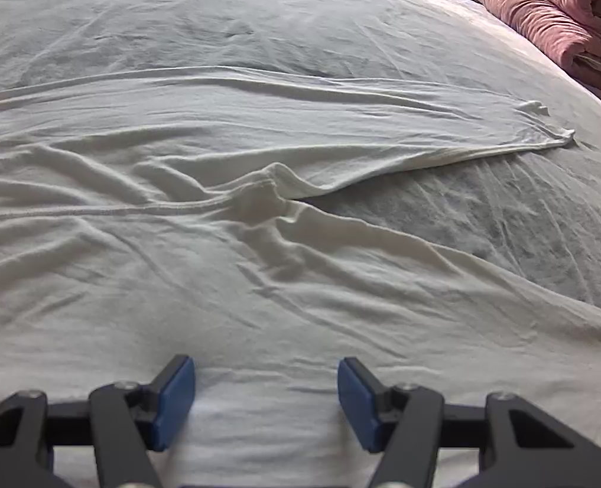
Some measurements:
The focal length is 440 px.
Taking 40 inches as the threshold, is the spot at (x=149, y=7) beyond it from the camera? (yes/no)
no

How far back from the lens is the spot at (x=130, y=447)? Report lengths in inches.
~2.7 inches

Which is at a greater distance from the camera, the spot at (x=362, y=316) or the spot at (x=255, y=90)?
the spot at (x=255, y=90)

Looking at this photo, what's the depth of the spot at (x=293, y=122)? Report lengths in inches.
~11.9 inches

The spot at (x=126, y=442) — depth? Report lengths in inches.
~2.8 inches

